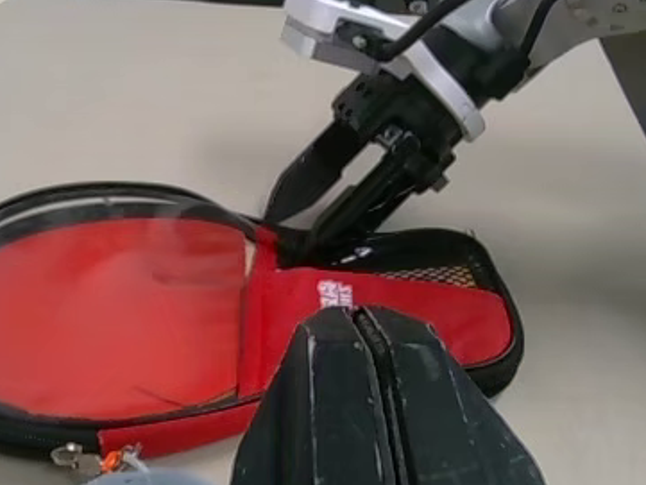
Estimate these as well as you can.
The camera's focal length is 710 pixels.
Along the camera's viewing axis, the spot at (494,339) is 30.7 centimetres out.
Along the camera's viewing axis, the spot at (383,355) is 7.7 centimetres out.
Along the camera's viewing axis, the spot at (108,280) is 33.2 centimetres out.
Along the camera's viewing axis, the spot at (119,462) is 24.7 centimetres out.
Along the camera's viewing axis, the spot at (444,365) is 7.6 centimetres out.
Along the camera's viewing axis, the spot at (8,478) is 25.4 centimetres out.
